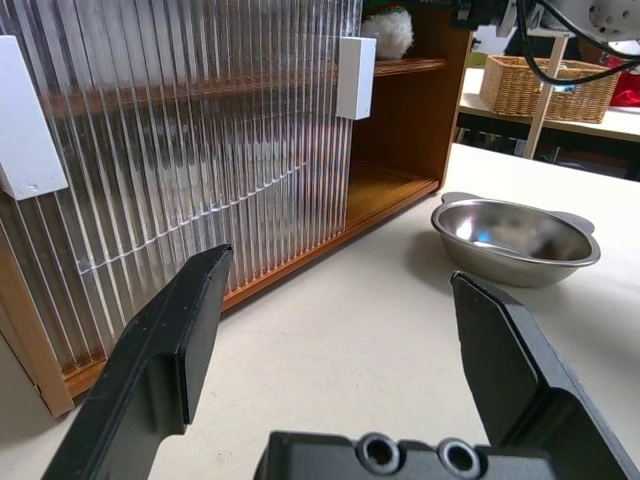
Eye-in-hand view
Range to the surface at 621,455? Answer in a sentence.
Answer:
The camera sees the surface at 621,455 at a depth of 61 mm.
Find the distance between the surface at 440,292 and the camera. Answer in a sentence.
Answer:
The photo places the surface at 440,292 at a depth of 342 mm.
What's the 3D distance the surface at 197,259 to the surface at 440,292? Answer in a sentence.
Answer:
Measured point to point, the surface at 197,259 and the surface at 440,292 are 285 mm apart.
